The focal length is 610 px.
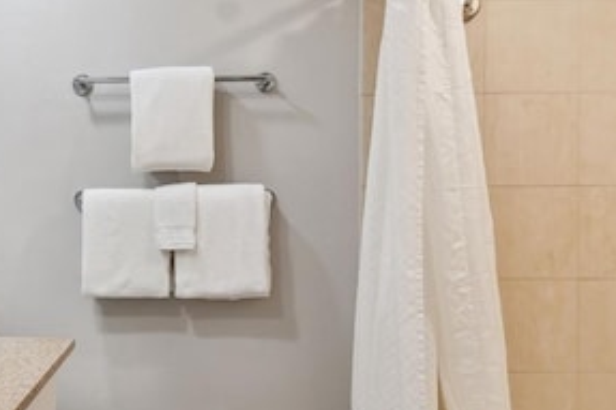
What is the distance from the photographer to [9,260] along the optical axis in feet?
6.11

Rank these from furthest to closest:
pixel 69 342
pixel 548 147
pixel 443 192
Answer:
pixel 548 147
pixel 443 192
pixel 69 342

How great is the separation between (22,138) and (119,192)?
1.28 ft

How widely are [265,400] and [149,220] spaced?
704 mm

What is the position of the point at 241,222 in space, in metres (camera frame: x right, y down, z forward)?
(-0.22, 0.05, 1.87)

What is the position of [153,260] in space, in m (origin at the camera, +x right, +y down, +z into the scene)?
(-0.49, 0.18, 1.84)

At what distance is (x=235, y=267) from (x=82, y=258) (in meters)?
0.49

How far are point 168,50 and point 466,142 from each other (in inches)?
37.4

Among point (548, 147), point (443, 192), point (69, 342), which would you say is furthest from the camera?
point (548, 147)

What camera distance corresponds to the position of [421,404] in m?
1.62

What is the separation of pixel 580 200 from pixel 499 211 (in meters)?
0.25

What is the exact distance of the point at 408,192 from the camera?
1.65 metres

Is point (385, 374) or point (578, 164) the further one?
point (578, 164)

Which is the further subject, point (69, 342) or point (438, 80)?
point (438, 80)

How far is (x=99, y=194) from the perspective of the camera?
5.97 ft

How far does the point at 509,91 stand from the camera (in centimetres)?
212

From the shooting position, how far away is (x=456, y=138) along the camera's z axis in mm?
1695

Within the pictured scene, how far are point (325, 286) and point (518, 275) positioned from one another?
606mm

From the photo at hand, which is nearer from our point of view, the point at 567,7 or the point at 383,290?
the point at 383,290

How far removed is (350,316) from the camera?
80.9 inches

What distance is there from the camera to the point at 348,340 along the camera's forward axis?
2.05 m

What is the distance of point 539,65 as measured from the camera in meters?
2.14

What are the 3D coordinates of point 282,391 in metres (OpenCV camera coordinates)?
(-0.10, 0.61, 2.01)
